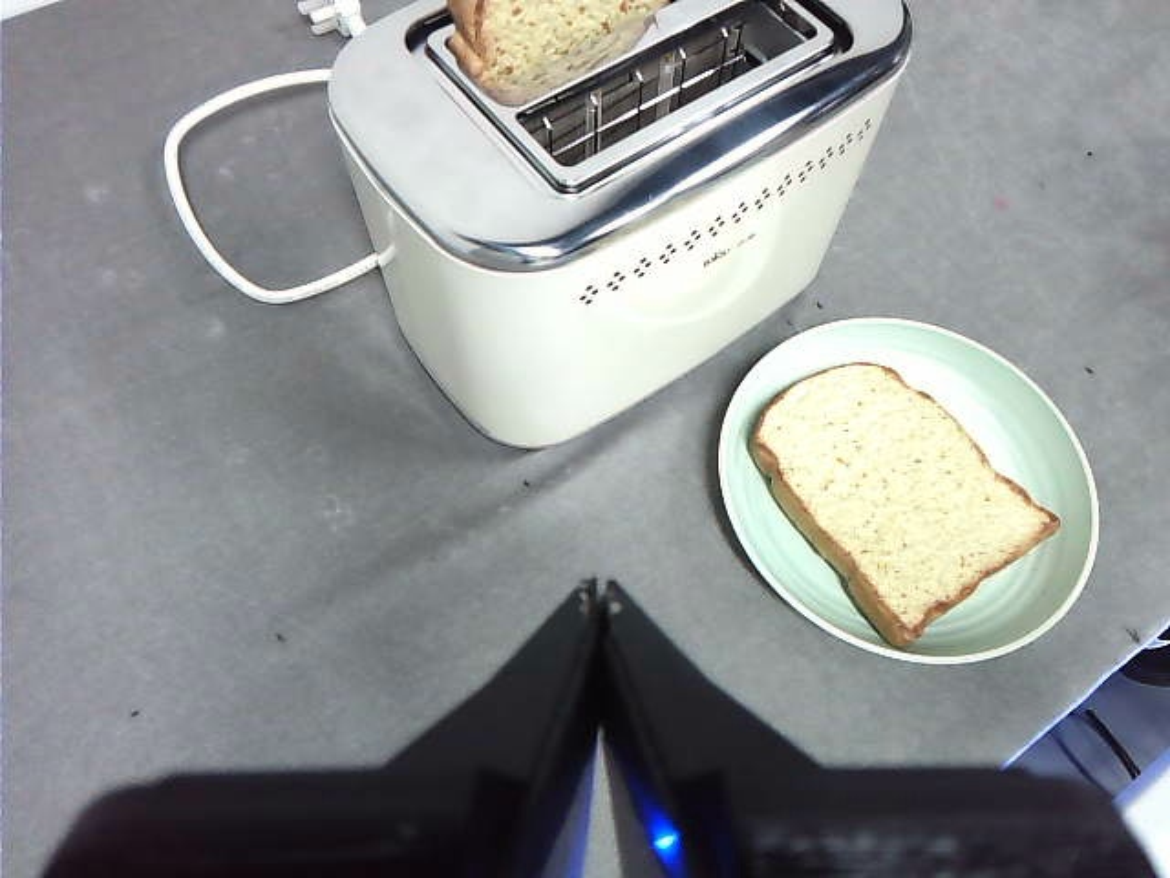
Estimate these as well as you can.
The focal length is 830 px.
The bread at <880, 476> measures one hundred forty-two millimetres across.
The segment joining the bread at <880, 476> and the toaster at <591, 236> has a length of two hundred thirty-five millimetres.
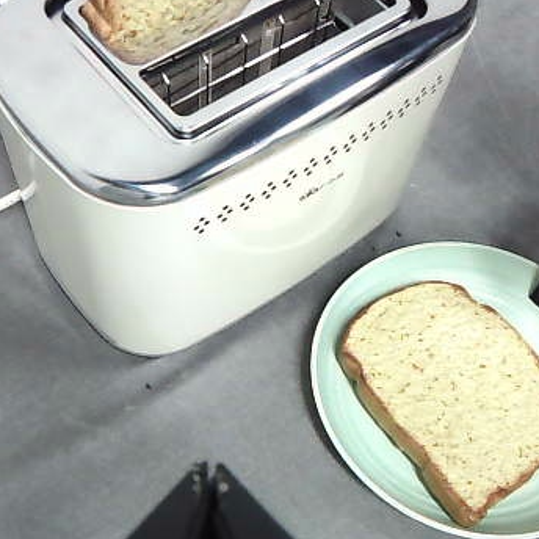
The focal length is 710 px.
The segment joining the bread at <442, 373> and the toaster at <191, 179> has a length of two hundred thirty millimetres.
